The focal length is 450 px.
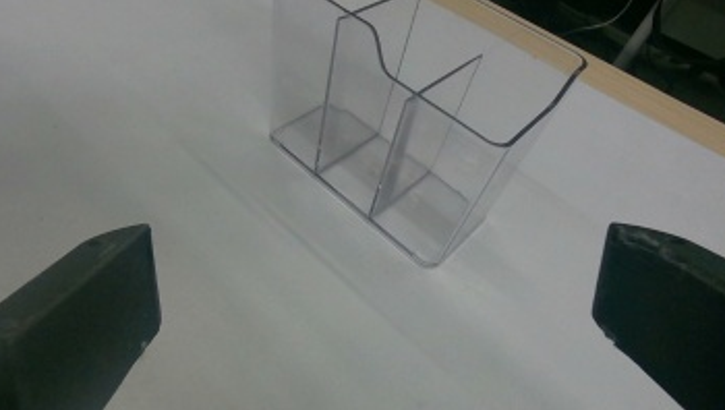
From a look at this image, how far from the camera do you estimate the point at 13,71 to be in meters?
0.266

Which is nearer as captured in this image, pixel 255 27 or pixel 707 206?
pixel 707 206

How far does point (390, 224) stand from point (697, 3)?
4.678 feet

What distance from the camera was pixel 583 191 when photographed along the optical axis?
290 millimetres

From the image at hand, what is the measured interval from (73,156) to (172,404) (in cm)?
14.9

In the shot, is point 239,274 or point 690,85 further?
point 690,85

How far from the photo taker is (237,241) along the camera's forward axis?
0.220 metres

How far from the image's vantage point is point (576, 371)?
8.30 inches

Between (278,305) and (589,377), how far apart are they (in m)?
0.145

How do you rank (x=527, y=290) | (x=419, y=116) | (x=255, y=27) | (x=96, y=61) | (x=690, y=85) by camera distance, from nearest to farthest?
(x=419, y=116) → (x=527, y=290) → (x=96, y=61) → (x=255, y=27) → (x=690, y=85)

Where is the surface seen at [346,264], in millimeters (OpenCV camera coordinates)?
(-8, 29, 224)

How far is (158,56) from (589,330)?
12.13 inches

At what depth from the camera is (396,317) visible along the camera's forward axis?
0.211 meters

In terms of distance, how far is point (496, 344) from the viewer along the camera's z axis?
21.2 cm

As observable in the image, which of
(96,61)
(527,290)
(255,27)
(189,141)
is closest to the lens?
(527,290)

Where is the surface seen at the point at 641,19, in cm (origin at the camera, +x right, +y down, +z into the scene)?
(91.2, -60.9, 154.1)

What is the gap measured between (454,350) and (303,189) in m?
0.114

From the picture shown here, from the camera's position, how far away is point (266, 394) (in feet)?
0.582

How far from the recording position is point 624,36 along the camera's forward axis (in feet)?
5.224

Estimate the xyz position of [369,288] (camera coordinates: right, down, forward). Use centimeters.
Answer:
(0.3, 4.1, 21.8)

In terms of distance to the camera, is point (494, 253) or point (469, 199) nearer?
point (469, 199)

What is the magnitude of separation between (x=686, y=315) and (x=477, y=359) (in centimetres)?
14.3

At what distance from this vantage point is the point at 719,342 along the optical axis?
2.68 inches
